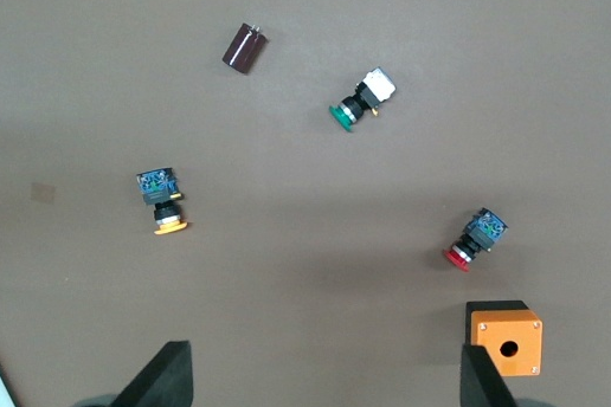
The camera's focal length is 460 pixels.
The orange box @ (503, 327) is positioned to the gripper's right.
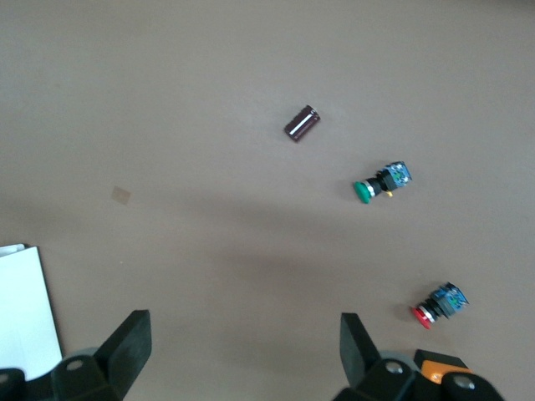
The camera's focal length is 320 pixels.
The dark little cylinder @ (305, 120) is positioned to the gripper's right.
